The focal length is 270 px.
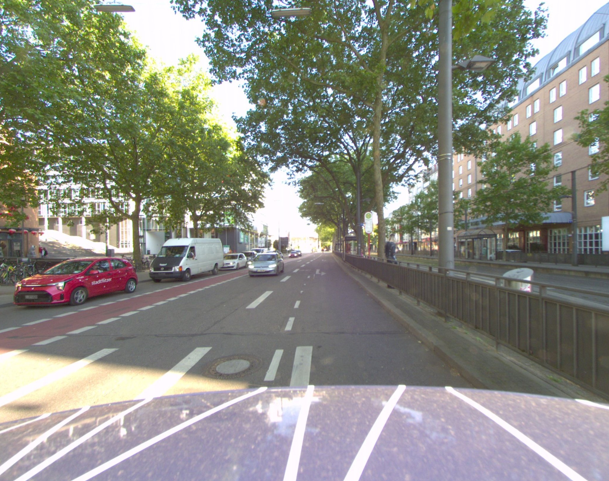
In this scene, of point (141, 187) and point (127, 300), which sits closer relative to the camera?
point (127, 300)

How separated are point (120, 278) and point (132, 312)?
10.7 ft

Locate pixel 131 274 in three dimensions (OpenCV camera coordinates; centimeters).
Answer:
(-698, 140, 1097)

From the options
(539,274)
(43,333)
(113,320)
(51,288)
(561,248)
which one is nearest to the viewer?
(43,333)

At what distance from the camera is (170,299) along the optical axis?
9854 millimetres

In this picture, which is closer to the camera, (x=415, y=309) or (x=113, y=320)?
(x=415, y=309)

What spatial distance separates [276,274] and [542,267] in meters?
17.2

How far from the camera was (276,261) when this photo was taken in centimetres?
1719

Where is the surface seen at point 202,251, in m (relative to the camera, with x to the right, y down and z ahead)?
(-6.34, 0.72, 16.89)

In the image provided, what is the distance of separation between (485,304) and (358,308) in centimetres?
403

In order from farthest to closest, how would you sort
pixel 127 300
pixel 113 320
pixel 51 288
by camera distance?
pixel 127 300, pixel 51 288, pixel 113 320

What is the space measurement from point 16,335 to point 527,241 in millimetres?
49931

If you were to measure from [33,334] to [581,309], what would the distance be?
9272 mm

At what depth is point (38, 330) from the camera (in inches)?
248

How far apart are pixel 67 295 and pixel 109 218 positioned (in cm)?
2169

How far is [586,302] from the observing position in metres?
7.80

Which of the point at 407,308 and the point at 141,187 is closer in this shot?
the point at 407,308

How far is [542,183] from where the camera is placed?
76.5 feet

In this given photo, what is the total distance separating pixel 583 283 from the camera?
11734mm

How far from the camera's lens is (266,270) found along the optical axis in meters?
15.9

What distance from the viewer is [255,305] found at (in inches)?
324

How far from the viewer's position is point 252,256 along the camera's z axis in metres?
29.0

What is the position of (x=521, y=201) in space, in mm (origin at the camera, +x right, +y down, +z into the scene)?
(19210, -3379, 23467)
